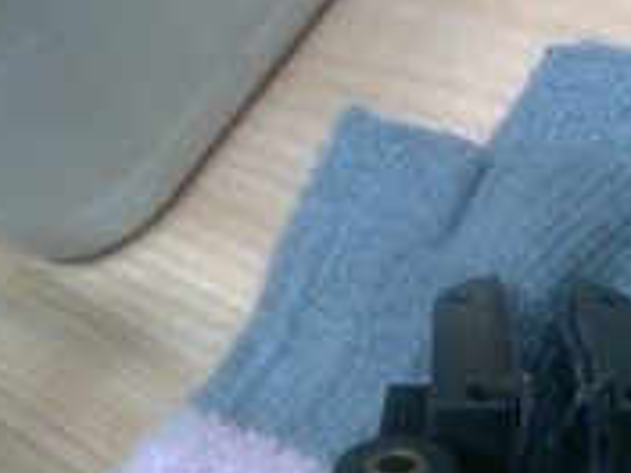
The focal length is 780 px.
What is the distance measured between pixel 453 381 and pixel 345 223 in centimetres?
8.7

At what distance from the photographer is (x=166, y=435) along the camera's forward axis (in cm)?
15.9

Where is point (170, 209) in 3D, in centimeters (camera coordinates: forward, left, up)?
(19.4, 3.3, 0.6)

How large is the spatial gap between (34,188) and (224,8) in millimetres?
56

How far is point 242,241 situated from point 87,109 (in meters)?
0.04

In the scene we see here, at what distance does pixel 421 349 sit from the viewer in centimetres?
13.3

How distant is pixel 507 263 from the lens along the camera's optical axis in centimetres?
13.3

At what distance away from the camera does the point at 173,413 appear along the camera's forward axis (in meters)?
0.16

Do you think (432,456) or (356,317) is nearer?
(432,456)

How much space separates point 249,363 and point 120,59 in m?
0.07

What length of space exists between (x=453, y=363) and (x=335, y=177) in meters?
0.09

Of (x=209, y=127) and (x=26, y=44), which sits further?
(x=209, y=127)

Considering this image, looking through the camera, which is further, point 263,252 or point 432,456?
point 263,252

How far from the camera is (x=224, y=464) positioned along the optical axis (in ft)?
0.46

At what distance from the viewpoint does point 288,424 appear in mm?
139

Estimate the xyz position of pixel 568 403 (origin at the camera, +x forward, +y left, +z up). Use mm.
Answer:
(94, -32, -21)

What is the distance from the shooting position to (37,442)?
17.2cm

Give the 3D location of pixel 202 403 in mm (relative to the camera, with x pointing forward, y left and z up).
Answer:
(157, 22, -33)

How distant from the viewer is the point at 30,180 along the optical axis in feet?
0.56

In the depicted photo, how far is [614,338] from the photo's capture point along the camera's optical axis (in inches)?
3.28

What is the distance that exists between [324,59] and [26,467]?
0.383 ft

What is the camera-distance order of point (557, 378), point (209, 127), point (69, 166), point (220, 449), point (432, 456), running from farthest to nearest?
point (209, 127) > point (69, 166) > point (220, 449) > point (557, 378) > point (432, 456)

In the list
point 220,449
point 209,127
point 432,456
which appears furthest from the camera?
point 209,127
